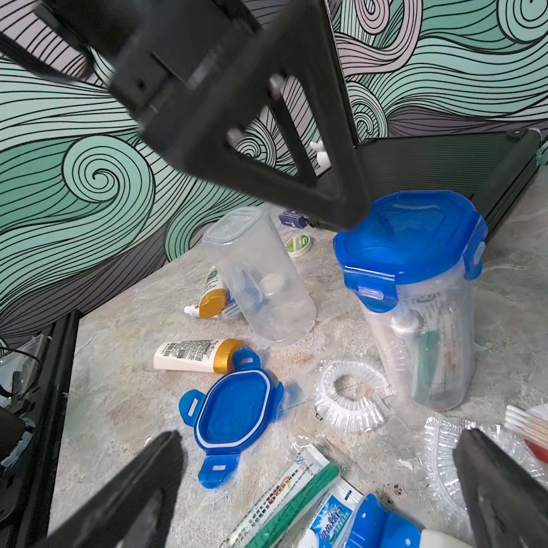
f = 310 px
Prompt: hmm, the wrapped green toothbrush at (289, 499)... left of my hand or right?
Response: Left.

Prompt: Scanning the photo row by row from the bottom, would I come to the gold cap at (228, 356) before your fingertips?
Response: No.

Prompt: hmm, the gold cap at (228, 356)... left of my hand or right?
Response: Left.

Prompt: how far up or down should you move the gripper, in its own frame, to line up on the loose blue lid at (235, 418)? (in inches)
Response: Down: 6.7in.

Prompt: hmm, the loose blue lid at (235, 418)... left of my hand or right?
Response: Left.

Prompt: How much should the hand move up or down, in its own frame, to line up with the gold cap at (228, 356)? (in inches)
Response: Down: 5.9in.

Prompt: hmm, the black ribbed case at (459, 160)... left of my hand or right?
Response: Right.

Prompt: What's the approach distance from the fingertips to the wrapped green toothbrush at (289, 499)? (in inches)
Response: About 3.0in.

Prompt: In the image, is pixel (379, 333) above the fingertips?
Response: Yes.

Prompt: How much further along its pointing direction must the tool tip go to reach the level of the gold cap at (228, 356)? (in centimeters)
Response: About 20.8cm.

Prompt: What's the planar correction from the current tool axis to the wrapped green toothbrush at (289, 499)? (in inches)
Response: Left: 0.8in and down: 6.4in.

